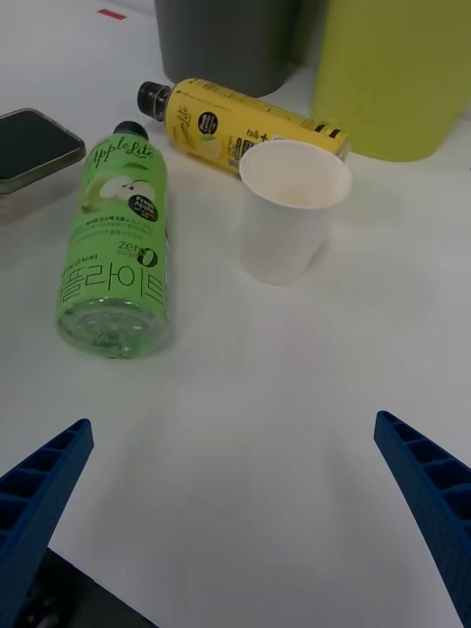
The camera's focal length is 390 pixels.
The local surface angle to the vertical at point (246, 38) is 8 degrees.
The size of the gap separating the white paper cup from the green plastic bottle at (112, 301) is 4.9 centimeters.
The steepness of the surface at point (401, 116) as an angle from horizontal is 86 degrees.
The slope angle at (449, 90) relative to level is 85 degrees.
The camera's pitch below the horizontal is 54 degrees.
